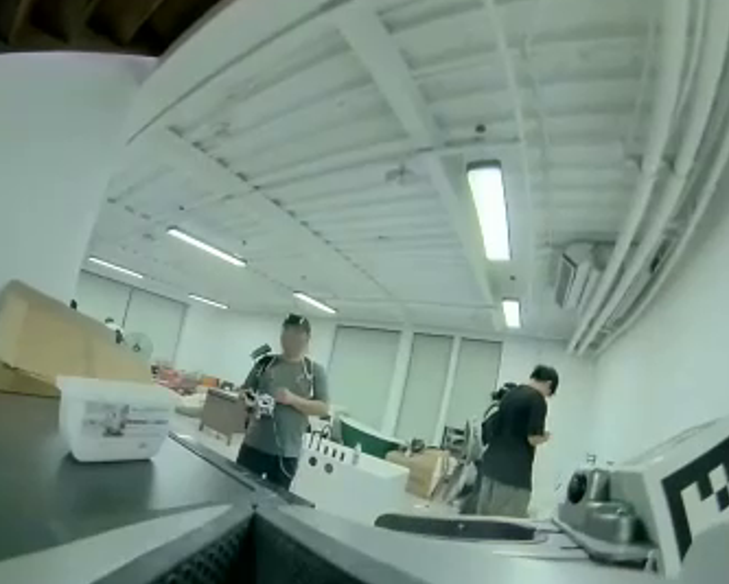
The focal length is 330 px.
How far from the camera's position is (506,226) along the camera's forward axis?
229.8 centimetres

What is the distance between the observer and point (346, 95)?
189.2 centimetres

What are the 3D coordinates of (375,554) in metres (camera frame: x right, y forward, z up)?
(0.007, 0.065, -0.060)

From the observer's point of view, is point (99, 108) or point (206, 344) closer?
point (99, 108)

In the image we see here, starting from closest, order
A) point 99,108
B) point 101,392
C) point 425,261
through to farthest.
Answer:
point 101,392 → point 99,108 → point 425,261

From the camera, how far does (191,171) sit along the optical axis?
96.00 inches

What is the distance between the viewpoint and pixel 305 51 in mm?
1592

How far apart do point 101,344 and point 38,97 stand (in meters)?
1.211

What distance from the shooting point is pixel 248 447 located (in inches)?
66.55

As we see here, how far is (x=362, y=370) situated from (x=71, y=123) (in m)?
4.598

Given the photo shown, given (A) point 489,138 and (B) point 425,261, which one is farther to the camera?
(B) point 425,261

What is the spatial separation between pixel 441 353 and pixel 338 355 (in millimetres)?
1536

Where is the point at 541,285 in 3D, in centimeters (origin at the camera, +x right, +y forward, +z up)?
(204.4, 391.9, 11.4)

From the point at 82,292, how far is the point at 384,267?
4480 millimetres

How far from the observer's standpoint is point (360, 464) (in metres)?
2.960

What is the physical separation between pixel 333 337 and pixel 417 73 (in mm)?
4150

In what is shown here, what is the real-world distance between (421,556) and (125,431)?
392 mm

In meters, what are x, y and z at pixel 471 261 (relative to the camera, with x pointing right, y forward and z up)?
(1.016, 3.306, 0.296)

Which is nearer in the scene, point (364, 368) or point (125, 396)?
point (125, 396)

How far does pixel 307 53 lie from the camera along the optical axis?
1.608 m

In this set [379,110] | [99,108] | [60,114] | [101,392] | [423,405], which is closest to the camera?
[101,392]

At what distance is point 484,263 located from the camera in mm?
3458

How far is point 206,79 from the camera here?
146.2cm
